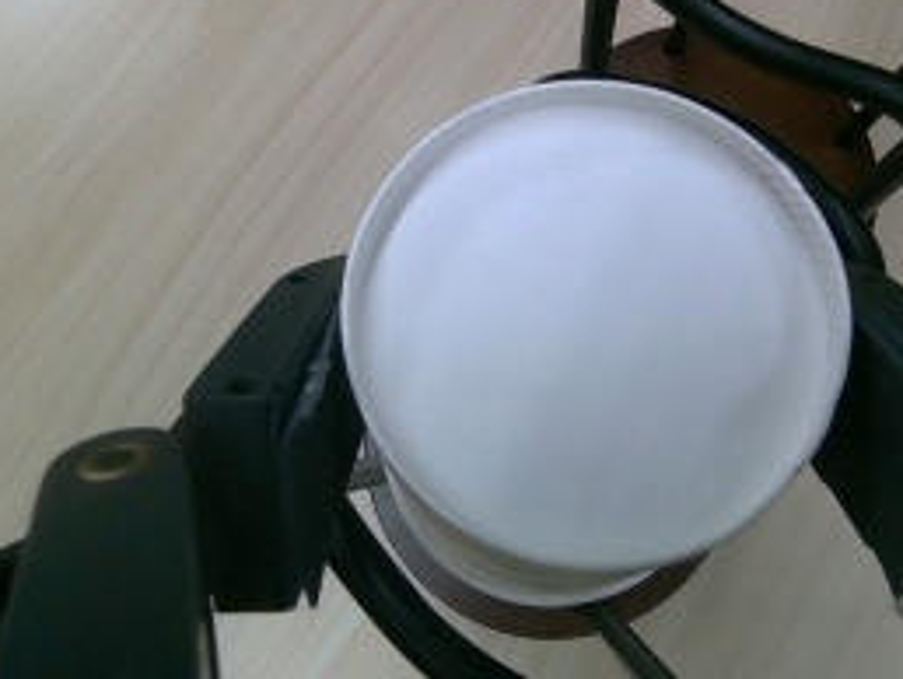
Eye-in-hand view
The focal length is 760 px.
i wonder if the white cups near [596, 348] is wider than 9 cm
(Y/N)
N
